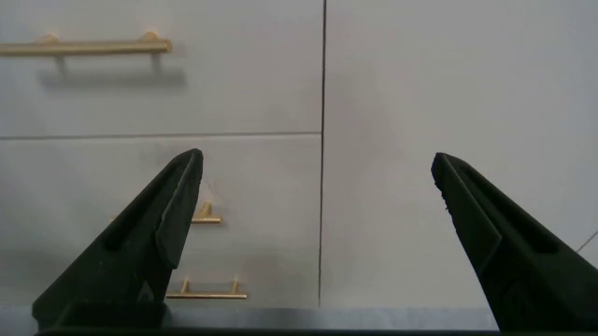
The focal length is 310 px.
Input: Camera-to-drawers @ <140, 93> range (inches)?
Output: 12.7
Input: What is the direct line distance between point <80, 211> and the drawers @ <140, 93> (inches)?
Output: 10.6
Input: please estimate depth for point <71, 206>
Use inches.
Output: 18.2
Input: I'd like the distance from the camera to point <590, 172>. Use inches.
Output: 15.9
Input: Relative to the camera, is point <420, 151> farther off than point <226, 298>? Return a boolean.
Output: false
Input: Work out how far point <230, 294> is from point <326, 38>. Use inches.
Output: 20.5
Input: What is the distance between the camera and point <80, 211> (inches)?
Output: 18.5
